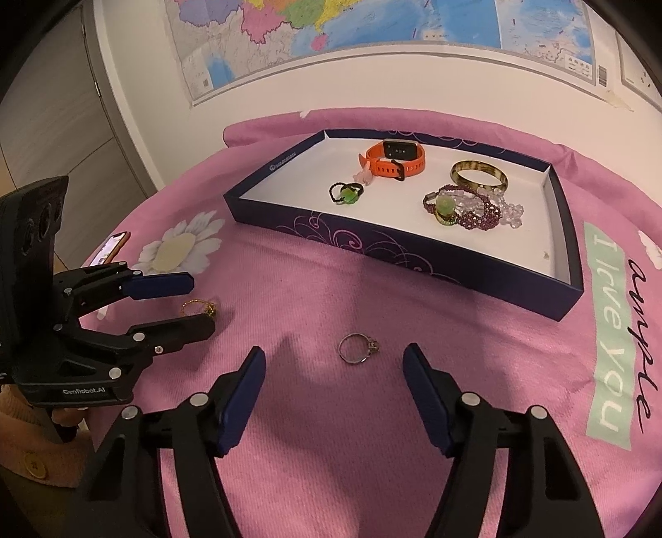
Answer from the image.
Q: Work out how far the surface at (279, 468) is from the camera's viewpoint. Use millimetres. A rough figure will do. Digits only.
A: 97
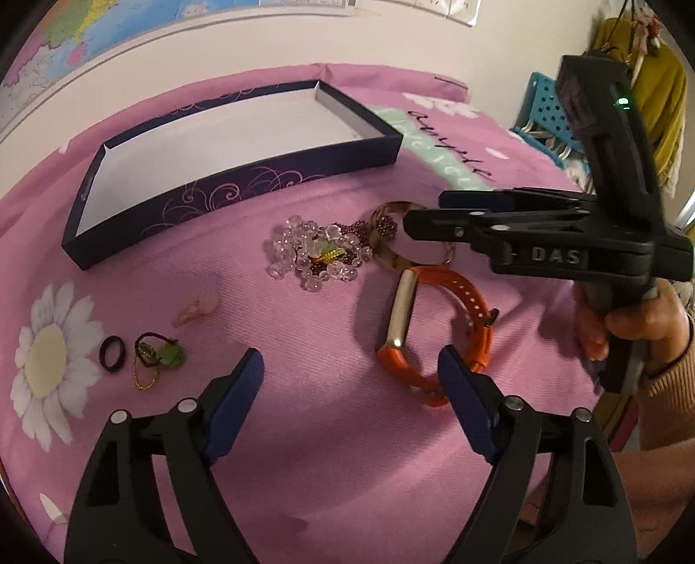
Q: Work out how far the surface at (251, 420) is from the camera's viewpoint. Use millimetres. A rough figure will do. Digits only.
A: 105
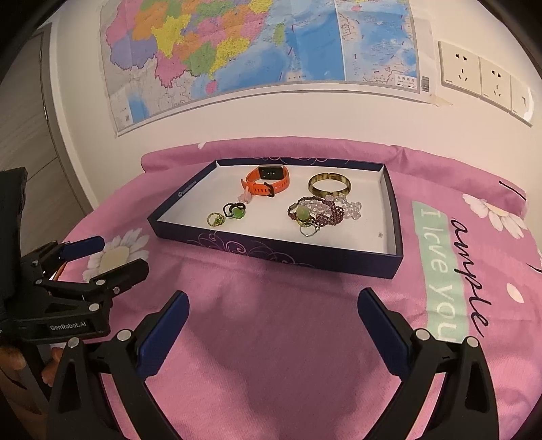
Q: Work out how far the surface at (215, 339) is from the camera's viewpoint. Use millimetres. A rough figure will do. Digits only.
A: 147
